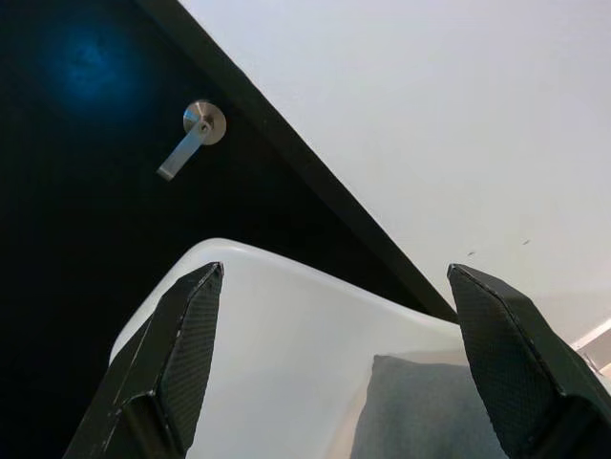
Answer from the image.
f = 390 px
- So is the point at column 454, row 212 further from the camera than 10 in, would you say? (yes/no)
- Yes
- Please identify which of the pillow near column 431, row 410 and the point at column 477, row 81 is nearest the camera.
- The pillow near column 431, row 410
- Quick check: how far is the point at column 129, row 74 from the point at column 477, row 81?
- About 47.0 cm
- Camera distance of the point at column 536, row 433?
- About 7.2 cm
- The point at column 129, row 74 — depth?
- About 50.5 cm
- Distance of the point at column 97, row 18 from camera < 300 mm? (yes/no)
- No
